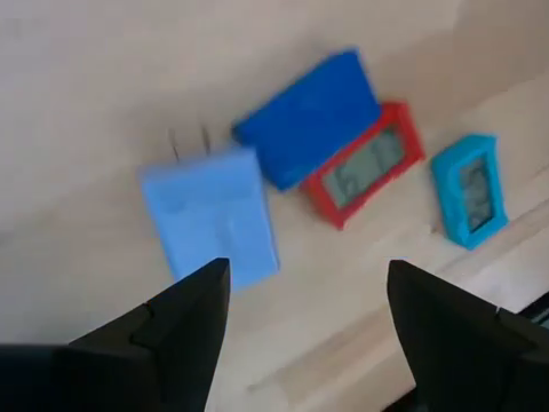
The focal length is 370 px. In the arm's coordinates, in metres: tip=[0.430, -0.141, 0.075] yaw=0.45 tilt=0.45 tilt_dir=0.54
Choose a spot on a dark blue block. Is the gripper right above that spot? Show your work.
Dark blue block: pixel (311, 113)
Going straight down, the gripper lands at: (246, 223)
Gap right in the picture ≈ 0.036 m
Gap up in the picture ≈ 0.042 m
Picture right, in the arm's axes = (cos(yaw), sin(yaw)) = (cos(0.45), sin(0.45)) = (0.900, 0.435)
Picture up, in the arm's axes = (-sin(yaw), cos(yaw)) = (-0.435, 0.900)
Move = gap right · picture right + gap up · picture up = 0.036 · (0.900, 0.435) + 0.042 · (-0.435, 0.900) = (0.014, 0.053) m
Target = tip + move = (0.430, -0.141) + (0.014, 0.053) = (0.444, -0.088) m
Distance to move = √(0.014² + 0.053²) = 0.055 m
Lined up (within 0.02 m)? 0.055 ≥ 0.02, so no
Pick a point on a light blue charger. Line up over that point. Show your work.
Light blue charger: pixel (212, 216)
Going straight down, the gripper lands at: (246, 223)
Gap right in the picture ≈ -0.013 m
Gap up in the picture ≈ 0.004 m
Picture right, in the arm's axes = (cos(yaw), sin(yaw)) = (cos(0.45), sin(0.45)) = (0.900, 0.435)
Picture up, in the arm's axes = (-sin(yaw), cos(yaw)) = (-0.435, 0.900)
Move = gap right · picture right + gap up · picture up = -0.013 · (0.900, 0.435) + 0.004 · (-0.435, 0.900) = (-0.013, -0.002) m
Target = tip + move = (0.430, -0.141) + (-0.013, -0.002) = (0.417, -0.143) m
Distance to move = √((-0.013)² + (-0.002)²) = 0.013 m
Lined up before the move (within 0.02 m)? 0.013 < 0.02, so yes
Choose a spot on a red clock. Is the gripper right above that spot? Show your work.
Red clock: pixel (363, 166)
Going straight down, the gripper lands at: (246, 223)
Gap right in the picture ≈ 0.067 m
Gap up in the picture ≈ 0.015 m
Picture right, in the arm's axes = (cos(yaw), sin(yaw)) = (cos(0.45), sin(0.45)) = (0.900, 0.435)
Picture up, in the arm's axes = (-sin(yaw), cos(yaw)) = (-0.435, 0.900)
Move = gap right · picture right + gap up · picture up = 0.067 · (0.900, 0.435) + 0.015 · (-0.435, 0.900) = (0.054, 0.043) m
Target = tip + move = (0.430, -0.141) + (0.054, 0.043) = (0.484, -0.098) m
Distance to move = √(0.054² + 0.043²) = 0.069 m
Lined up (within 0.02 m)? 0.069 ≥ 0.02, so no
